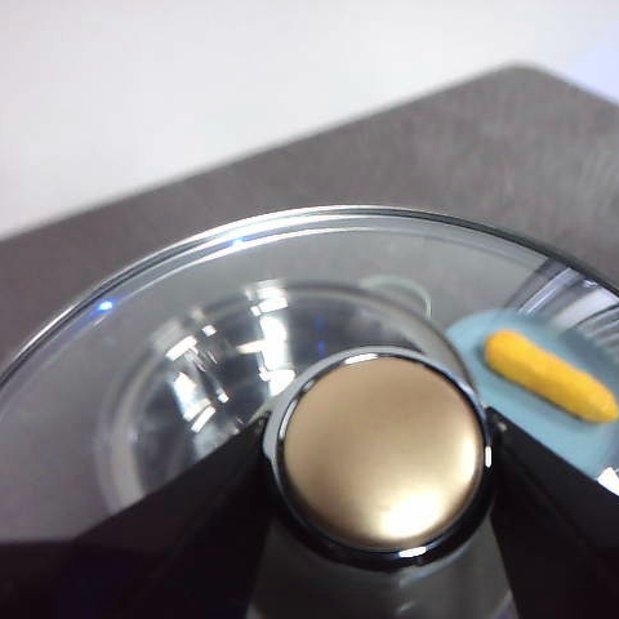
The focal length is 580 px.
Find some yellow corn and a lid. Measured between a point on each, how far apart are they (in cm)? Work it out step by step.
Yellow corn: pixel (515, 357), depth: about 55.5 cm
Lid: pixel (161, 364), depth: about 17.3 cm
Gap in the image plane: about 19.5 cm
Depth gap = 55.5 - 17.3 = 38.2 cm
Distance = sqrt(gap in the image plane^2 + depth gap^2) = sqrt(19.5^2 + 38.2^2) = 42.9 cm
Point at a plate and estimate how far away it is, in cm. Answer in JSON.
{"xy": [595, 448], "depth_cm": 52.2}
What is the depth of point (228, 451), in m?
0.11
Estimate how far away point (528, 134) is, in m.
0.90
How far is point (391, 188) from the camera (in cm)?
79.3
